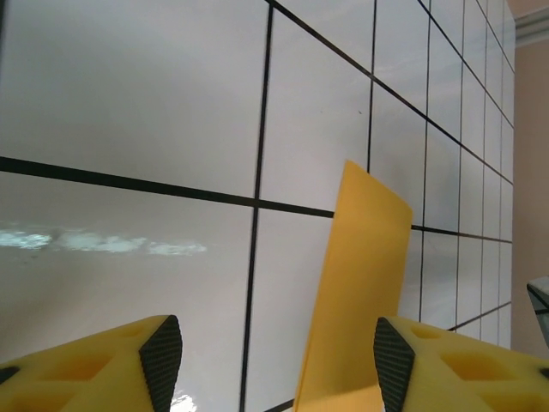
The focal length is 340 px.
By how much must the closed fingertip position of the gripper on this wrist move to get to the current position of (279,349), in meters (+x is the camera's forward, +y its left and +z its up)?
(0.074, -0.002, -0.036)

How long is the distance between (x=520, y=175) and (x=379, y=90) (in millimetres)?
522

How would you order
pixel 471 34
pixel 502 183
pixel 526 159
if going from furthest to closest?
1. pixel 526 159
2. pixel 502 183
3. pixel 471 34

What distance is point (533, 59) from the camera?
2.070 ft

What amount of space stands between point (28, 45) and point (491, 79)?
1.833ft

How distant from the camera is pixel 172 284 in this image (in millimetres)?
128

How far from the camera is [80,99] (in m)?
0.106

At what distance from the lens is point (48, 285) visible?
0.099 meters

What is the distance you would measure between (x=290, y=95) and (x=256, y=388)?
14.4 cm

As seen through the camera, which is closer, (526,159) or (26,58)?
(26,58)

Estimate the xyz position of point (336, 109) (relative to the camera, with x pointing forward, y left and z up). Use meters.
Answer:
(0.205, -0.039, 0.060)

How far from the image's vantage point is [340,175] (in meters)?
0.208

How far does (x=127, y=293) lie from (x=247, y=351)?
0.065m

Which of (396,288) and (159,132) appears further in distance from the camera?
(396,288)

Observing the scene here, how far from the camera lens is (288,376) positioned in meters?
0.172

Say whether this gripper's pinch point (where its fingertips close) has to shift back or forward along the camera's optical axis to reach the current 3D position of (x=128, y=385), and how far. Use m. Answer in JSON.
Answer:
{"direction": "back", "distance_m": 0.030}

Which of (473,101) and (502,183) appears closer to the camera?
(473,101)

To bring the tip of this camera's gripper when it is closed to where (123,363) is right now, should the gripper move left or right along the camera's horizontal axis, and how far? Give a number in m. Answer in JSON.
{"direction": "left", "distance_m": 0.030}

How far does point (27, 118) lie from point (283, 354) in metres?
0.145

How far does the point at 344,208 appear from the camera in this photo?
0.209 m

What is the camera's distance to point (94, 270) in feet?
0.355

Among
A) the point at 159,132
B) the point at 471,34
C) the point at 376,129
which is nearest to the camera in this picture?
the point at 159,132

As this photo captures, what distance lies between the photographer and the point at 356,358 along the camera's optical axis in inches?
8.60

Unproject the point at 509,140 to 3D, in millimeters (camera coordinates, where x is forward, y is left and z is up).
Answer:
(563, -396, 113)

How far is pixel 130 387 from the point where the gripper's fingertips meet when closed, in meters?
0.041

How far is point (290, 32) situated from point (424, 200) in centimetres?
19.6

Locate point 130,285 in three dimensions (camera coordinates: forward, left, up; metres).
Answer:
(0.116, 0.049, -0.027)
